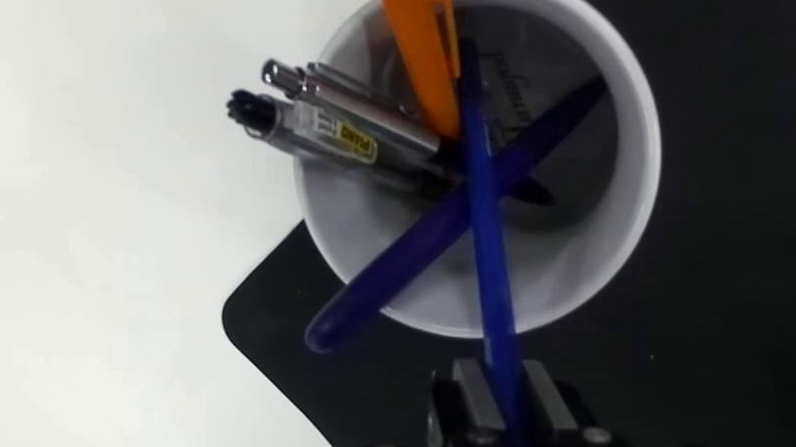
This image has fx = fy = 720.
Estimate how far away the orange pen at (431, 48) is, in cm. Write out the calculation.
Actual size ≈ 1.3 cm
Opposite edges: (401, 57), (457, 41)
Size in the image = sqrt((457 - 401)^2 + (57 - 41)^2) = 58 px
Distance from the camera = focal length * actual size / size in the image = 720 * 1.3 / 58 = 16.1 cm
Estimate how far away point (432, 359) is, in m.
0.32
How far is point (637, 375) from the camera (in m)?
0.29
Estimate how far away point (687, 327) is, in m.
0.28
